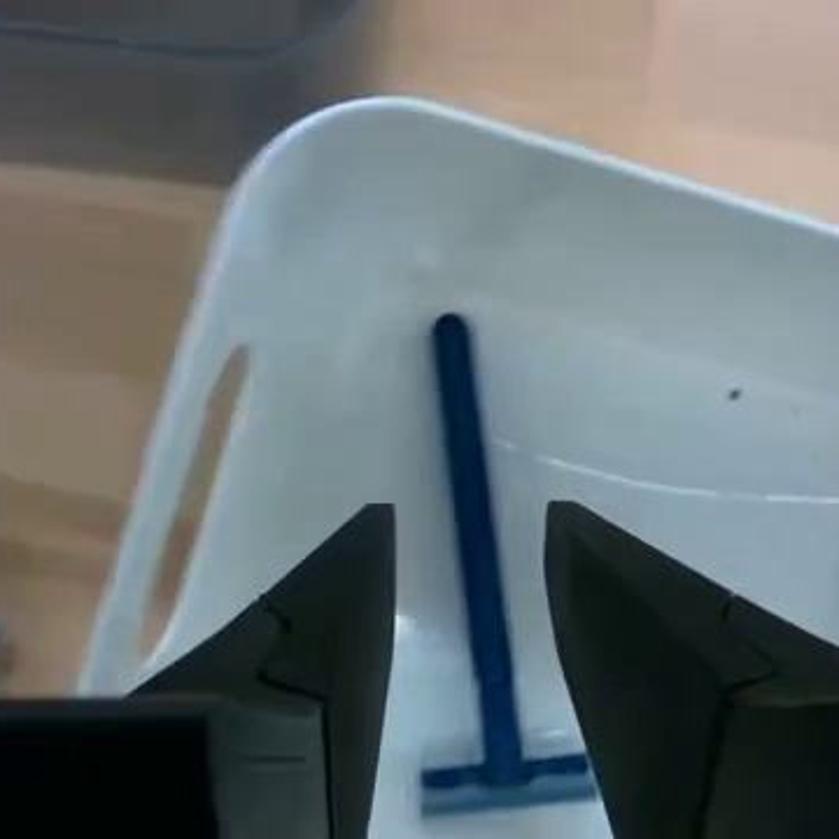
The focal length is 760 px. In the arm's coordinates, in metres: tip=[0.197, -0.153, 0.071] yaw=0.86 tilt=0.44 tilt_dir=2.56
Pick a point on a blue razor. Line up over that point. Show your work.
Blue razor: pixel (464, 548)
Going straight down, the gripper lands at: (477, 519)
Offset right in the image ≈ -0.003 m
Offset up in the image ≈ -0.008 m
Image right, in the arm's axes = (cos(yaw), sin(yaw)) = (cos(0.86), sin(0.86)) = (0.652, 0.758)
Image up, in the arm's axes = (-sin(yaw), cos(yaw)) = (-0.758, 0.652)
Move = offset right × image right + offset up × image up = -0.003 × (0.652, 0.758) + (-0.008) × (-0.758, 0.652) = (0.004, -0.007) m
New position = tip + move = (0.197, -0.153) + (0.004, -0.007) = (0.201, -0.160) m
Length of the move = √(0.004² + (-0.007)²) = 0.008 m
Lined up before the move (within 0.02 m)? 0.008 < 0.02, so yes
